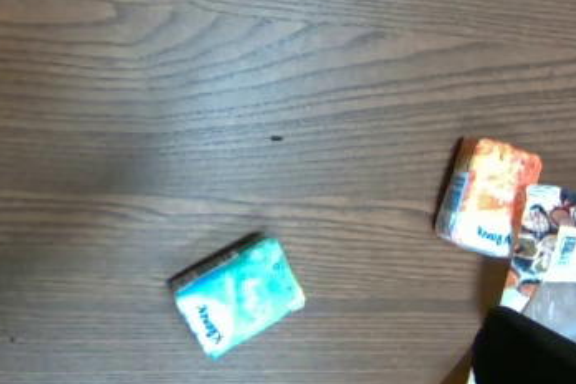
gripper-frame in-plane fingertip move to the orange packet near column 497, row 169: Right 194 mm and down 108 mm.
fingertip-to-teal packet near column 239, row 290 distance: 254 mm.
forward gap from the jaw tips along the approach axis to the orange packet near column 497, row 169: 252 mm.
